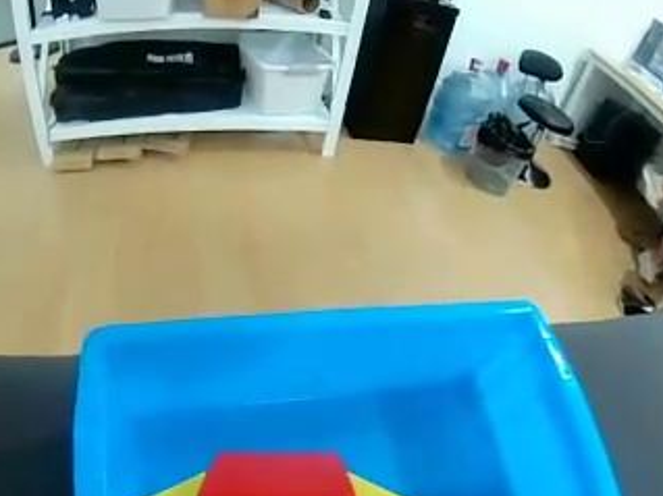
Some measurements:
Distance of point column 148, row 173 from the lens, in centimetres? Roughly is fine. approx. 147 centimetres
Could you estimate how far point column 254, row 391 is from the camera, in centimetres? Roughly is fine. approx. 20 centimetres
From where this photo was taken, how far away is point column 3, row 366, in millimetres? approx. 199 millimetres
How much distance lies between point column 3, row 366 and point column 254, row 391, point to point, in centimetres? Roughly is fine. approx. 16 centimetres
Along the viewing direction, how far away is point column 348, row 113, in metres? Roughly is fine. approx. 1.87 metres
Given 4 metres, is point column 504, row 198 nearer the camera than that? yes
